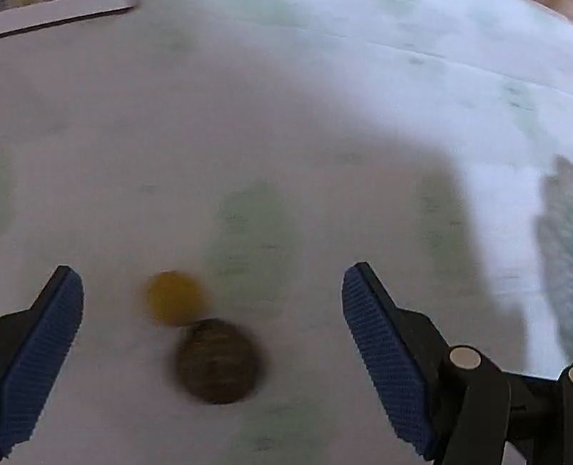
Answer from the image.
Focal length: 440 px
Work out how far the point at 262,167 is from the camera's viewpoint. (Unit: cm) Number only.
24.4

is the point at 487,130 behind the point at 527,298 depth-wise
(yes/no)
yes

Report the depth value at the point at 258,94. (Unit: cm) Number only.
26.0

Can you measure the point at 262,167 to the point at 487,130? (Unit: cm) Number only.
18.6

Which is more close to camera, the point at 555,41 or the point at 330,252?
point at 330,252

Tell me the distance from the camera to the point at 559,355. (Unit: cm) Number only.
25.8

